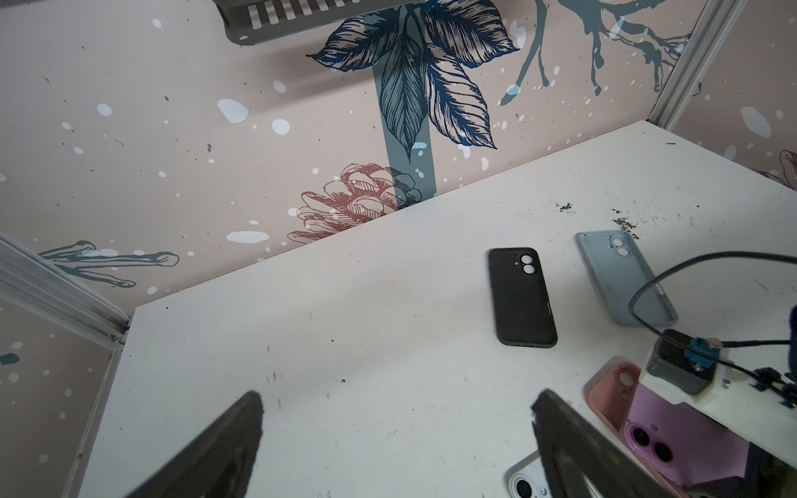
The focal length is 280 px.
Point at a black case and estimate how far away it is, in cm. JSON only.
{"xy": [524, 317], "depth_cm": 38.3}
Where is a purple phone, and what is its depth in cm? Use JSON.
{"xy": [693, 450], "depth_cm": 26.6}
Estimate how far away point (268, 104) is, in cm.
38.9
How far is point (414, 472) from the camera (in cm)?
29.8
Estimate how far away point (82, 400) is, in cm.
42.8
